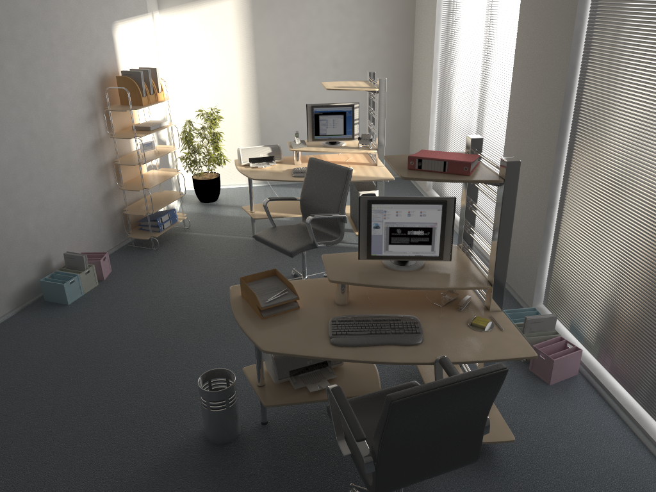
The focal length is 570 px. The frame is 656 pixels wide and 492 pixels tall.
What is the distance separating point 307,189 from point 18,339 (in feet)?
8.14

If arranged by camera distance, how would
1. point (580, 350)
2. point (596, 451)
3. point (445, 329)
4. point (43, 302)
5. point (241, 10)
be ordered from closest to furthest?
1. point (445, 329)
2. point (596, 451)
3. point (580, 350)
4. point (43, 302)
5. point (241, 10)

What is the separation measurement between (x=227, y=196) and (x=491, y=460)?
15.9ft

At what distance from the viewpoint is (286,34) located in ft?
22.1

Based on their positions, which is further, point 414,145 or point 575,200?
point 414,145

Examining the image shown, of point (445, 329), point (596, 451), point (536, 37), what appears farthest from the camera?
point (536, 37)

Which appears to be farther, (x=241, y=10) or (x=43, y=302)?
(x=241, y=10)

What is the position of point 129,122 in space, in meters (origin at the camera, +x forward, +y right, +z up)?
(5.54, -1.94, 1.21)

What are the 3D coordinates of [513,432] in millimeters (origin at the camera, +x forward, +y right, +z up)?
(3250, 1061, -1068)

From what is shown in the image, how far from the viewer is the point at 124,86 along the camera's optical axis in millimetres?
5210

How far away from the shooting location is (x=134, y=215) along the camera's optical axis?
19.0ft

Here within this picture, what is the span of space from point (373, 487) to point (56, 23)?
14.4 ft

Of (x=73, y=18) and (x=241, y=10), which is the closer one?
(x=73, y=18)

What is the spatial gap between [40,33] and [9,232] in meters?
1.59

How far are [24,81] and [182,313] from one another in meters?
2.18

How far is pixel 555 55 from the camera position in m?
3.82

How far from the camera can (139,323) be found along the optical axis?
4.40 metres

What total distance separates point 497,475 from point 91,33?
4.75 meters

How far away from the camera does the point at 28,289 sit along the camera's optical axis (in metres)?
4.70

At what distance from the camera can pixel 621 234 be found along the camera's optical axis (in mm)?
3369

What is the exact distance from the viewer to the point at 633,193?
3.23 meters

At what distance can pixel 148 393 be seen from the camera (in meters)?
3.63

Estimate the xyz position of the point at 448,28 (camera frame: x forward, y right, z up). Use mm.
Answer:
(5943, 1263, 2275)
